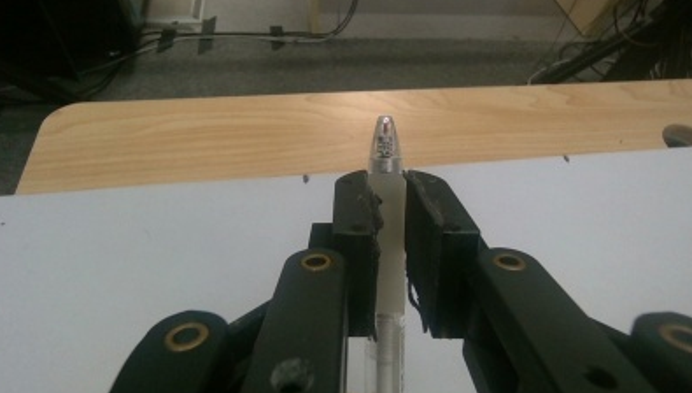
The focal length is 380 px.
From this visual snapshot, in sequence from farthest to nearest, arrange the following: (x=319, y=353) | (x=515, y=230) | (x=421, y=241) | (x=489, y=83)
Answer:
(x=489, y=83)
(x=515, y=230)
(x=421, y=241)
(x=319, y=353)

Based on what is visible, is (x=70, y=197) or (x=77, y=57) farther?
(x=77, y=57)

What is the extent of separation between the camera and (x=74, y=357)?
19.1cm

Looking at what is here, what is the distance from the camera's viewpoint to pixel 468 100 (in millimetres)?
350

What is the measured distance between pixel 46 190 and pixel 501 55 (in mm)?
1579

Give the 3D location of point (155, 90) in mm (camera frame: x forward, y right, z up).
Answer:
(1226, -615, 341)

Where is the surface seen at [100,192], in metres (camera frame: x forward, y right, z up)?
(0.244, -0.158, 0.003)

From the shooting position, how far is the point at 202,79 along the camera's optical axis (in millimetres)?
1274

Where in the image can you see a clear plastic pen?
(386,150)

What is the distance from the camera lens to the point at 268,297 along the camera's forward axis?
0.216 m

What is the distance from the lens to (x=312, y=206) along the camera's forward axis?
9.90 inches

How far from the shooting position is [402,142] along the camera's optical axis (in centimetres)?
31.4

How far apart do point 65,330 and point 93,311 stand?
15 millimetres

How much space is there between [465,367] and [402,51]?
1.413 meters

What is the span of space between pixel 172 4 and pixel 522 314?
1.764m

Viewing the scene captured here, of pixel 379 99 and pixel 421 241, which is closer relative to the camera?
pixel 421 241

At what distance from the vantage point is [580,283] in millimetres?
236

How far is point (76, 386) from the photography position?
7.25 inches
